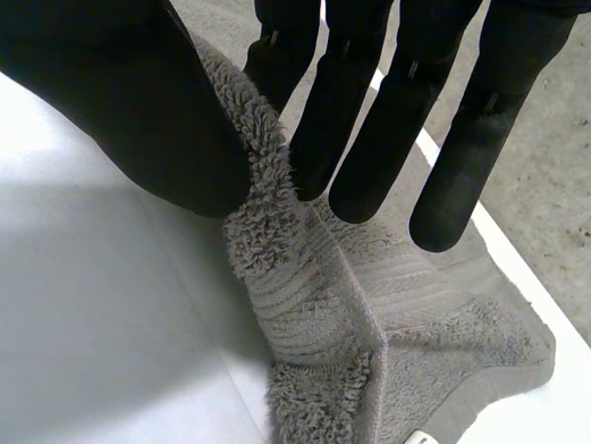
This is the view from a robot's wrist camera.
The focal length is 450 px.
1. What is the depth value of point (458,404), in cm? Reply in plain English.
Looking through the camera, point (458,404) is about 21.8 centimetres away.
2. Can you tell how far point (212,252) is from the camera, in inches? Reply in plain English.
From the viewpoint of this photo, point (212,252) is 6.1 inches away.
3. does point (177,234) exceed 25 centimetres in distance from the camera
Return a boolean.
False
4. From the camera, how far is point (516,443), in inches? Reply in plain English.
In camera coordinates, point (516,443) has a depth of 9.6 inches.
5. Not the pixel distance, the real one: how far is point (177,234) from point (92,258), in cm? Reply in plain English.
distance from point (177,234) to point (92,258) is roughly 3.0 centimetres
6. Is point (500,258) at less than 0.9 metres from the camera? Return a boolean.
True
